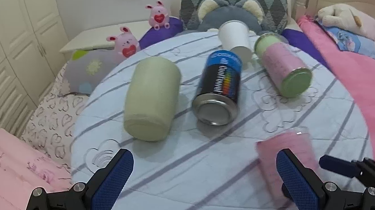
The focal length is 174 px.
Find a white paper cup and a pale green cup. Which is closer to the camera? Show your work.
White paper cup: pixel (235, 40), depth ~ 32.4 cm
Pale green cup: pixel (153, 98), depth ~ 20.7 cm
Compare the depths: 20.7 < 32.4
Answer: pale green cup
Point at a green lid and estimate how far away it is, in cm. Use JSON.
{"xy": [297, 83], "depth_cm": 25.4}
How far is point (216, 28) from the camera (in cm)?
85.3
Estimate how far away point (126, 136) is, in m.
0.233
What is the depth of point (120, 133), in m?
0.235
